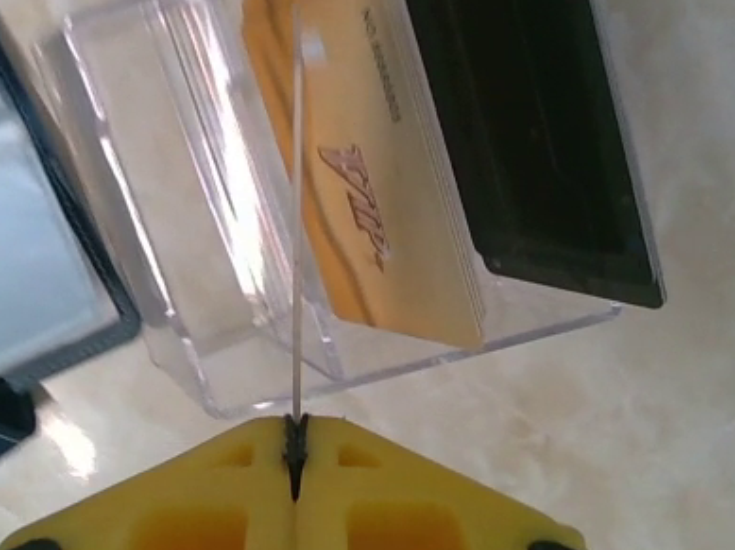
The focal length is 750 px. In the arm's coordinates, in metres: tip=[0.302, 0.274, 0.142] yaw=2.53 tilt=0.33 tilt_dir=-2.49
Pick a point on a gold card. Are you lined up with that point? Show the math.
Gold card: pixel (395, 269)
Spot straight below the gripper: (249, 236)
Error right in the image ≈ 0.034 m
Error up in the image ≈ 0.001 m
Image right, in the arm's axes = (cos(yaw), sin(yaw)) = (cos(2.53), sin(2.53)) = (-0.819, 0.574)
Image up, in the arm's axes = (-sin(yaw), cos(yaw)) = (-0.574, -0.819)
Move = error right × image right + error up × image up = 0.034 × (-0.819, 0.574) + 0.001 × (-0.574, -0.819) = (-0.028, 0.019) m
New position = tip + move = (0.302, 0.274) + (-0.028, 0.019) = (0.274, 0.293) m
Length of the move = √((-0.028)² + 0.019²) = 0.034 m
Lined up (within 0.02 m)? 0.034 ≥ 0.02, so no
